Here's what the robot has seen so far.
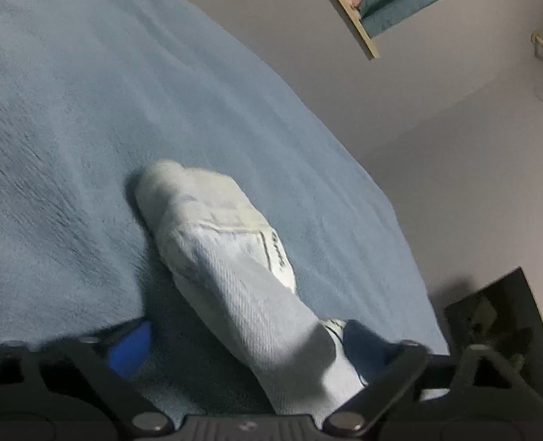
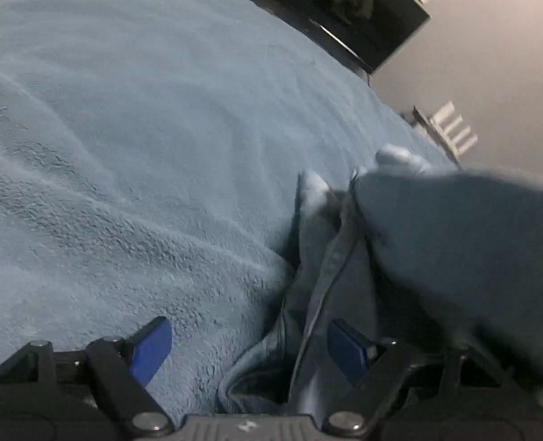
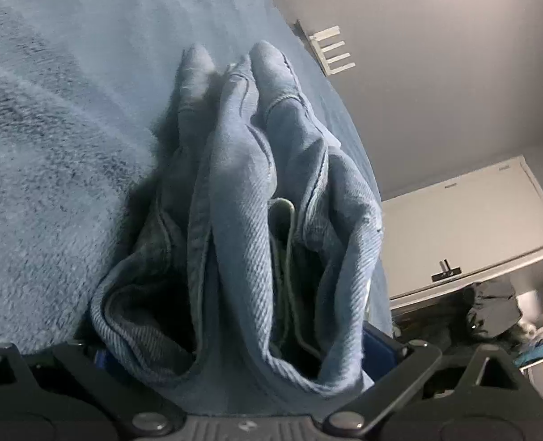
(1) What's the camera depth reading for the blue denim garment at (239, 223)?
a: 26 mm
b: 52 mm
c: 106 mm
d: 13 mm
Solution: c: 106 mm
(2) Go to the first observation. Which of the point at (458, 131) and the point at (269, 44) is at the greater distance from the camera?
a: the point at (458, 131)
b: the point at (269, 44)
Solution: a: the point at (458, 131)
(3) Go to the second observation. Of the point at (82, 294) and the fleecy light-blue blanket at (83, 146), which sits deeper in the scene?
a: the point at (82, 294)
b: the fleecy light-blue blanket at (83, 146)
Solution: b: the fleecy light-blue blanket at (83, 146)
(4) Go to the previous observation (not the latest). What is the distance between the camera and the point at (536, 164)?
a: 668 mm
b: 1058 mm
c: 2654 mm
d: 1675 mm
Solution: d: 1675 mm
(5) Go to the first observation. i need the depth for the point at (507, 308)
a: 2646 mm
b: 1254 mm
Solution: b: 1254 mm
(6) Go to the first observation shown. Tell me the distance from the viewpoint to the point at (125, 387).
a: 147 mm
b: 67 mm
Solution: b: 67 mm
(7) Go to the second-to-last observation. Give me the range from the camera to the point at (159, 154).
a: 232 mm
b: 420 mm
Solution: a: 232 mm
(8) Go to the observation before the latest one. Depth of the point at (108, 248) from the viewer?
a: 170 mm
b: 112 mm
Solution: a: 170 mm
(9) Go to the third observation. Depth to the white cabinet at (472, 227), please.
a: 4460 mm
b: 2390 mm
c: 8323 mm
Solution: b: 2390 mm
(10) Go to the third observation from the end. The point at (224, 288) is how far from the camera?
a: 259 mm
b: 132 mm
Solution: b: 132 mm
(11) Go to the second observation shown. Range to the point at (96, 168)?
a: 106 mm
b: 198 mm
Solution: b: 198 mm
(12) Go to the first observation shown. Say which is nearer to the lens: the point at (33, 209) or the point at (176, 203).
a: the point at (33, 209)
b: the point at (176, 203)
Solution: a: the point at (33, 209)
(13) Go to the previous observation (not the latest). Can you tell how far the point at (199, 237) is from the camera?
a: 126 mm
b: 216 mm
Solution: b: 216 mm
